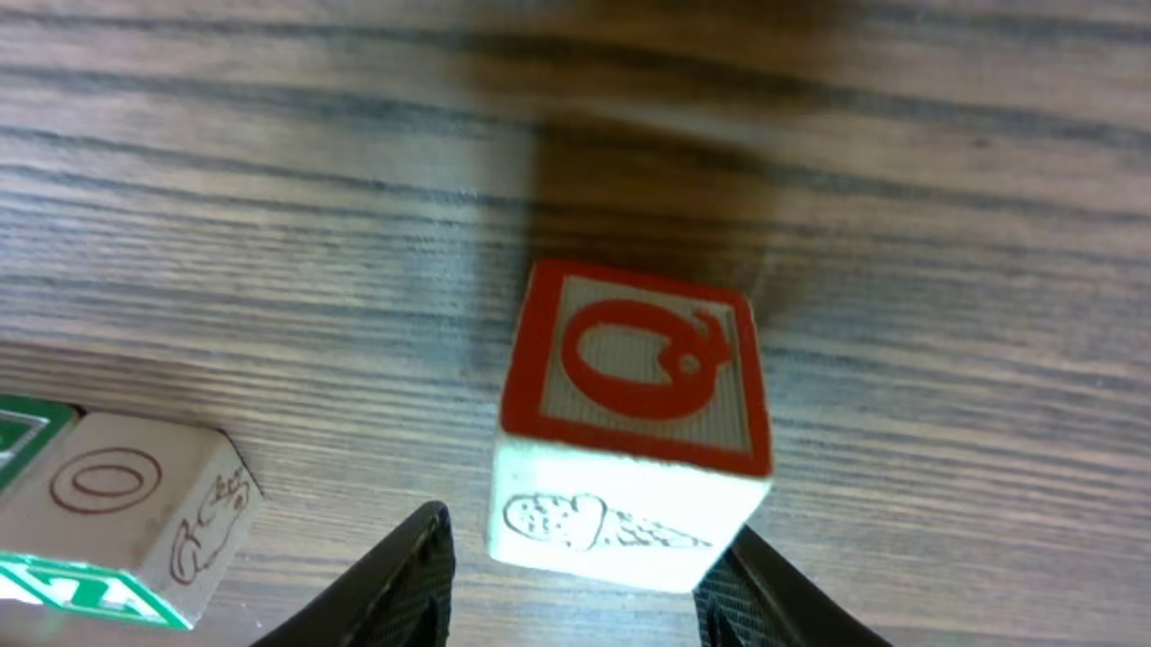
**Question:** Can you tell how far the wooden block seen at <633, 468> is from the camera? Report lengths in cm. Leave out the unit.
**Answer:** 6.2

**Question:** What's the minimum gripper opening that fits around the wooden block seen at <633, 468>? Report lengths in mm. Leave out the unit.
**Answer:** 29

